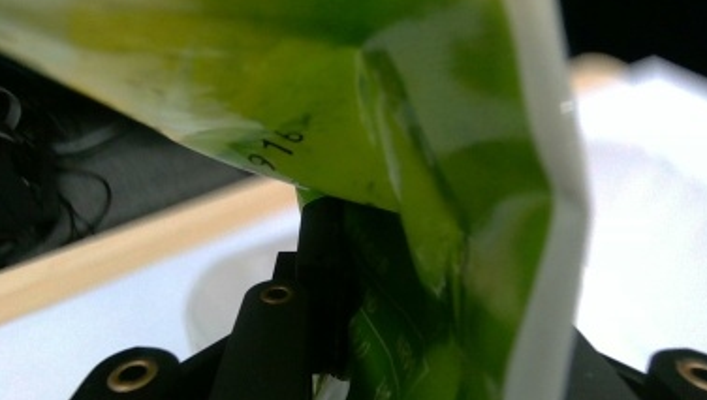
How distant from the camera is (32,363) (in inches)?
8.67

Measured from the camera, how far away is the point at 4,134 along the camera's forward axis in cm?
108.0

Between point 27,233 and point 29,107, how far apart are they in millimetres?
450

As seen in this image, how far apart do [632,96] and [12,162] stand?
1.413 meters

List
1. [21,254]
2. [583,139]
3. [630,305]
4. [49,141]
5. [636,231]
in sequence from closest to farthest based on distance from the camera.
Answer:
[630,305]
[636,231]
[583,139]
[21,254]
[49,141]

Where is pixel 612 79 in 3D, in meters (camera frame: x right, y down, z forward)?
(0.277, -0.129, 0.448)

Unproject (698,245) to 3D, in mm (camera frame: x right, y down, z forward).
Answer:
(241, 32, 294)

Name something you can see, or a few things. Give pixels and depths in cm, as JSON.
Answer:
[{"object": "white table", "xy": [660, 224], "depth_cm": 30.7}]

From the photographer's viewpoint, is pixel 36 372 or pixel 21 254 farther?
pixel 21 254

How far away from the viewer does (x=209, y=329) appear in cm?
23.7

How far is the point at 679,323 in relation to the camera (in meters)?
0.250

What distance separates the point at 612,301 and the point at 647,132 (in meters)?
0.206

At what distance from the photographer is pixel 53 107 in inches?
54.01

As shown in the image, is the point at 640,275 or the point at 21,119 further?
the point at 21,119

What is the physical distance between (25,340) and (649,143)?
0.497 m

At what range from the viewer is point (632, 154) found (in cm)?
36.2

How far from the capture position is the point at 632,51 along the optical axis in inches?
49.58

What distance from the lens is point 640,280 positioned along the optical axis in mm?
271
